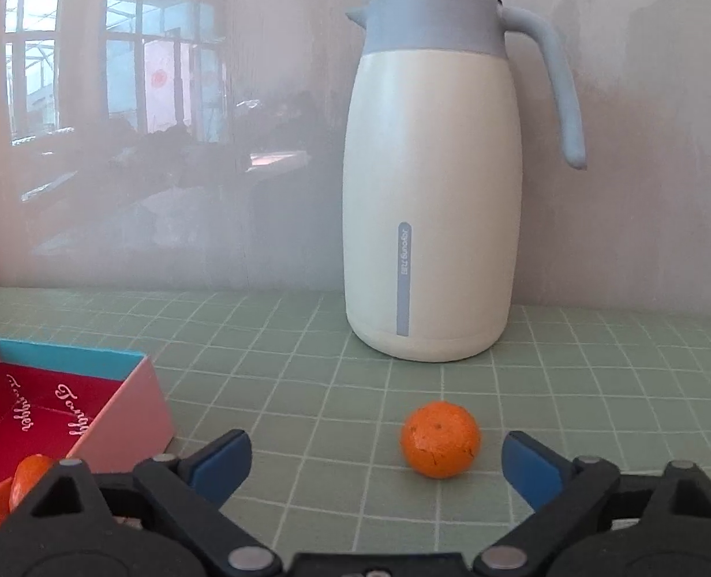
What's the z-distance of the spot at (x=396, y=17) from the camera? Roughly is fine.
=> 23 cm
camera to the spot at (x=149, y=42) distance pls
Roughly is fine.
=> 37 cm
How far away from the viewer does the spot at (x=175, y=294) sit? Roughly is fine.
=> 42 cm
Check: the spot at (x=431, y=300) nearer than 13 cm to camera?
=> No
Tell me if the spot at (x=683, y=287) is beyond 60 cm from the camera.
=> No
